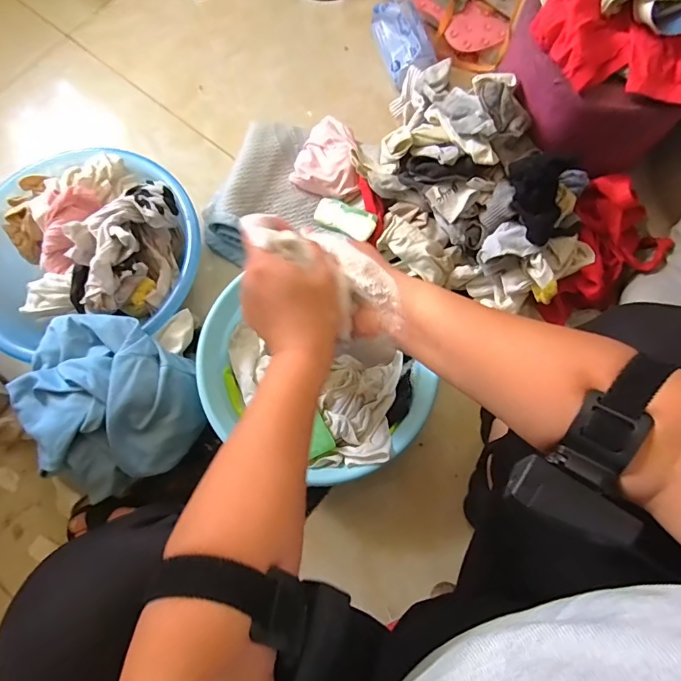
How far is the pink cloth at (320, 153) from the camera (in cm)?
78.3
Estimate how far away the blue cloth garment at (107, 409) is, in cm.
62.0
